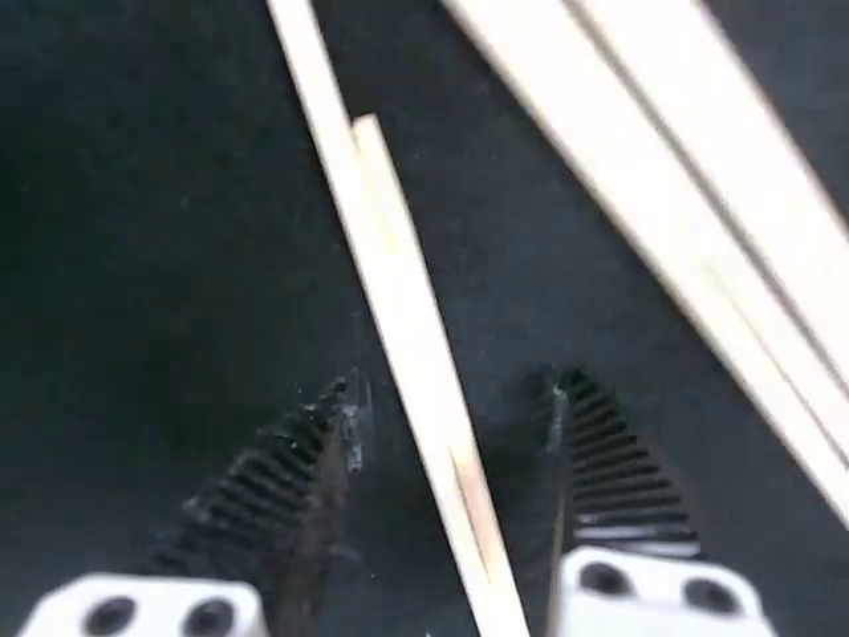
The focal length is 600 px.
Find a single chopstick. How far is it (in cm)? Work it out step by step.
Pixel: (399, 299)
Edges: (376, 325), (436, 305)
Apparent span = sqrt((436 - 376)**2 + (325 - 305)**2) = 63 px
Actual span ~ 1.3 cm
Depth = focal length * actual span / apparent span = 600 * 1.3 / 63 = 12.4 cm
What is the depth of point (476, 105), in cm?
10.2
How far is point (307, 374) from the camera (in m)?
0.12
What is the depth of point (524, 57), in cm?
10.0
